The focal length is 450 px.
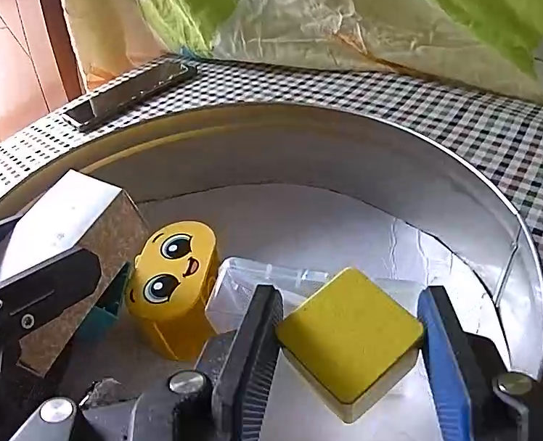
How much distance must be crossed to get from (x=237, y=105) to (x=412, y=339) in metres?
0.192

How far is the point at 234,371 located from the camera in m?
0.088

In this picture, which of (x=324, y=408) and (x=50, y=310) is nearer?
(x=50, y=310)

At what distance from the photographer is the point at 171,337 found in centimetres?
19.1

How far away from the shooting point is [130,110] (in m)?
0.457

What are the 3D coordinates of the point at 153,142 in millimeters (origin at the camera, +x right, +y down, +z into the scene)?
(-74, -47, 268)

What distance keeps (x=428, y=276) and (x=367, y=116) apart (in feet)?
0.290

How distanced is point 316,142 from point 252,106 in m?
0.043

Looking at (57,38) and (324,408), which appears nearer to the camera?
(324,408)

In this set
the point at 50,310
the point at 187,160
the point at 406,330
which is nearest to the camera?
the point at 406,330

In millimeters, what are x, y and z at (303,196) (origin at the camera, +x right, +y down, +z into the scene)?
(20, -15, 275)

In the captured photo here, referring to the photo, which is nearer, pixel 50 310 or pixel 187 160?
pixel 50 310

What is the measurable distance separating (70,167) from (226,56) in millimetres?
293

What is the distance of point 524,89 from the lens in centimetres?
34.0

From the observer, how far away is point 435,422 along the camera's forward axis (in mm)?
156

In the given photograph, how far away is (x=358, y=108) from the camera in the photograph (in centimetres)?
38.4

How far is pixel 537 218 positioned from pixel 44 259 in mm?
263

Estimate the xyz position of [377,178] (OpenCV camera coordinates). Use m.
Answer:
(0.058, -0.023, 0.242)

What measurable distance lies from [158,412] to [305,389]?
4.67 inches

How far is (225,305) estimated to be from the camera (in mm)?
162

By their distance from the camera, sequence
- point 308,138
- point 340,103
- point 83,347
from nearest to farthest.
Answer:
point 83,347 → point 308,138 → point 340,103

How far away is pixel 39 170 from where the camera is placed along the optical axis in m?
0.237

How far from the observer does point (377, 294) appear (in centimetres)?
11.3
